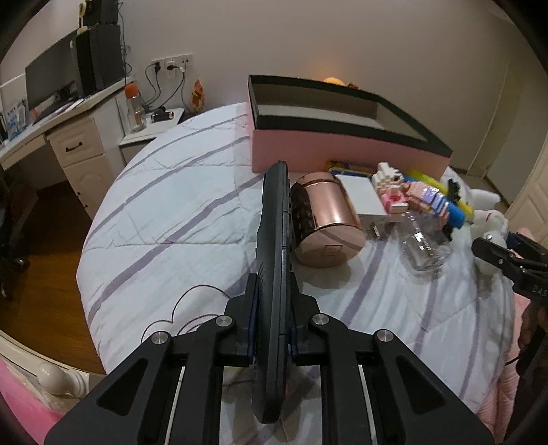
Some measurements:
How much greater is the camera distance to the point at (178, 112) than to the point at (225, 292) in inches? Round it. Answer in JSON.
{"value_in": 35}

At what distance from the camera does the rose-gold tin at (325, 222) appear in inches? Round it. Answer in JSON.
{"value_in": 5}

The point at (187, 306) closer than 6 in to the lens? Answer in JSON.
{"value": true}

